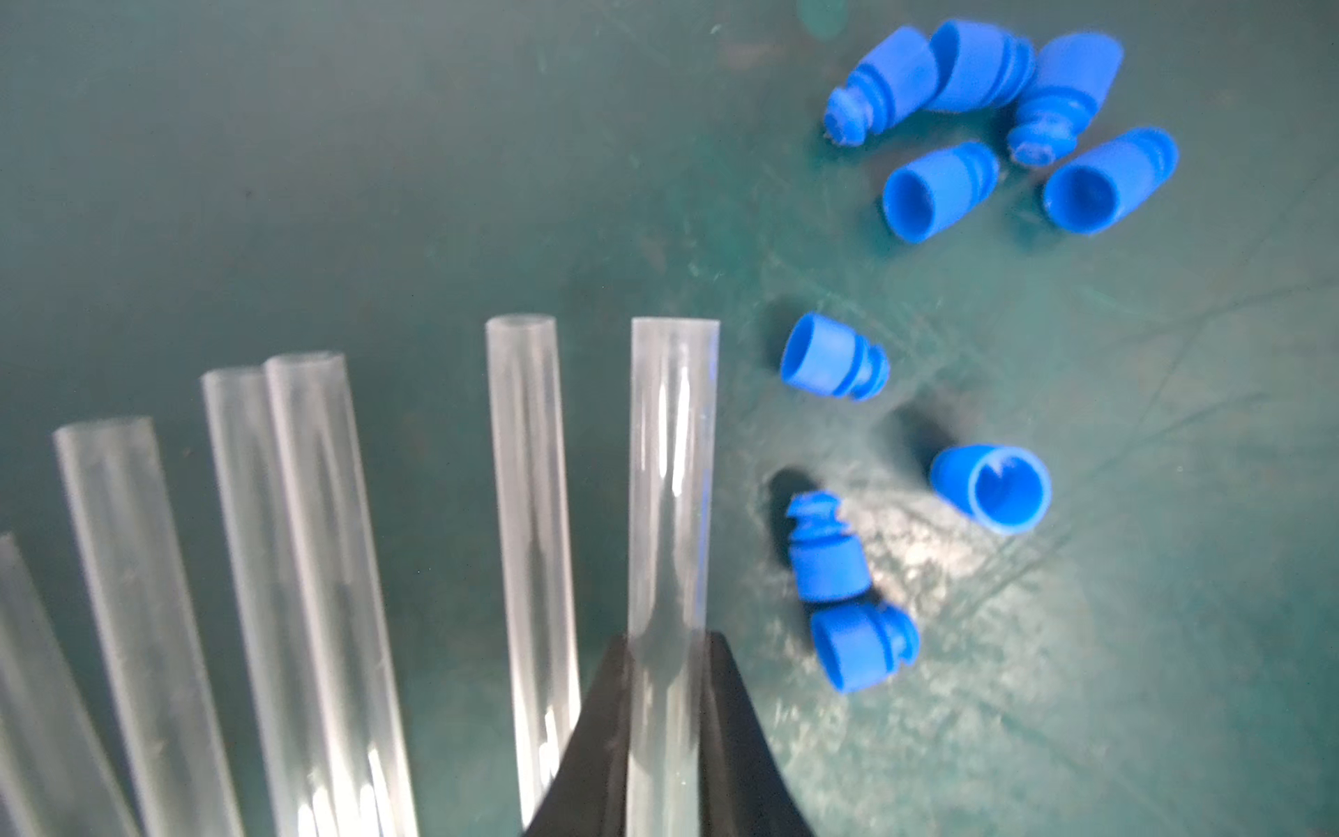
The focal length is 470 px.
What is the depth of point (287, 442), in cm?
11.5
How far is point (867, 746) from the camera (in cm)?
11.1
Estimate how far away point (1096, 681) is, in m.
0.11
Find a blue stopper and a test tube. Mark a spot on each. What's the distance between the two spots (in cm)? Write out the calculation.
Blue stopper: pixel (1095, 190), depth ~ 9.6 cm
Test tube: pixel (671, 451), depth ~ 11.0 cm
Difference in the image plane ~ 10.1 cm
Depth difference = 11.0 - 9.6 = 1.4 cm
Total distance = sqrt(difference in the image plane**2 + depth difference**2) = sqrt(10.1**2 + 1.4**2) = 10.2 cm
